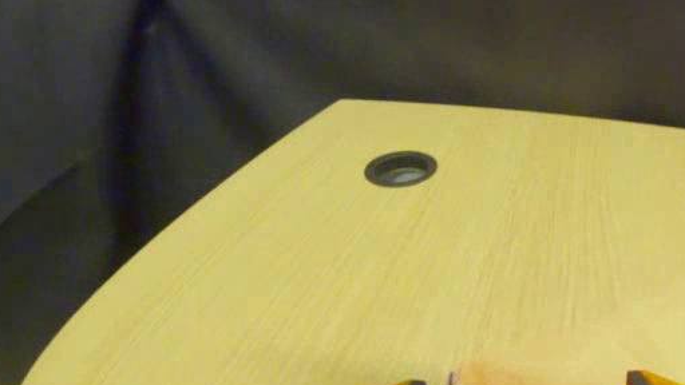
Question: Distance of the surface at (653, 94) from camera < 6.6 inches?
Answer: no

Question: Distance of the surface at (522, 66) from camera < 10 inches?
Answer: no

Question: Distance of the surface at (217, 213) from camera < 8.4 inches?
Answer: no

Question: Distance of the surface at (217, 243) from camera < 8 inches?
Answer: no

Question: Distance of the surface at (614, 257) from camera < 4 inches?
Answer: no

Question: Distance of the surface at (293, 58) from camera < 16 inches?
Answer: no

